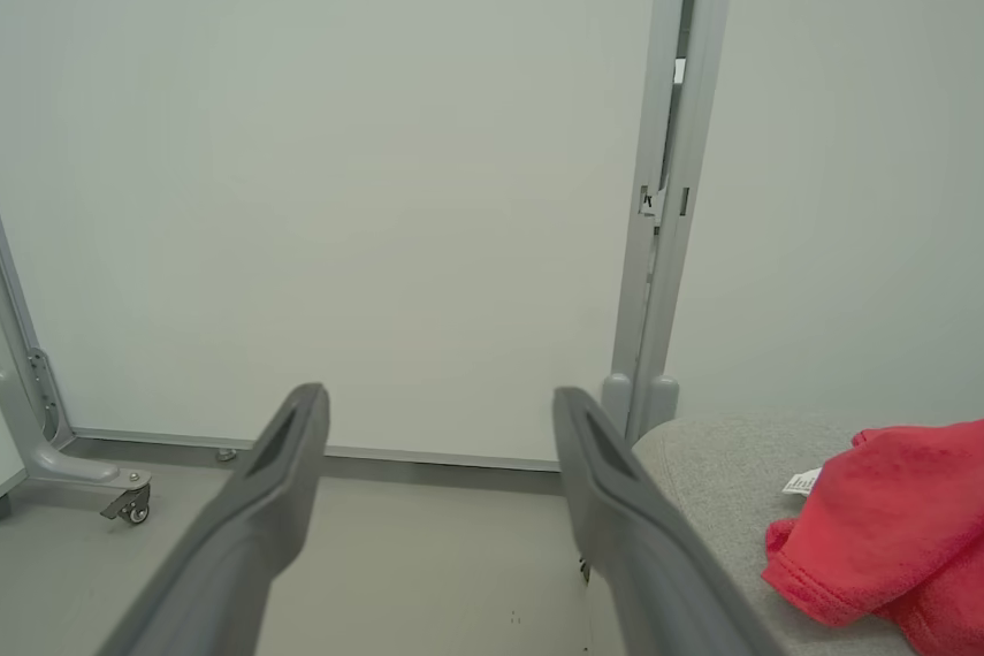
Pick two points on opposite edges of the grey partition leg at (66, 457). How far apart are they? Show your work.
Actual size ≈ 27.4 cm
Opposite edges: (3, 412), (146, 516)
Apparent size = √((146 − 3)² + (516 − 412)²) = 177 px
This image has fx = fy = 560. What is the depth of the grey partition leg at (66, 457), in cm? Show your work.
Distance = focal length × actual size / apparent size = 560 × 27.4 / 177 = 86.7 cm
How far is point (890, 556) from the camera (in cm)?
26.3
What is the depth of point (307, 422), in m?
0.099
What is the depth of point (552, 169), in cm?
72.9
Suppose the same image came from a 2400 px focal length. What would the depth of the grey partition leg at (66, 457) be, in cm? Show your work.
Distance = focal length × actual size / apparent size = 2400 × 27.4 / 177 = 371.5 cm
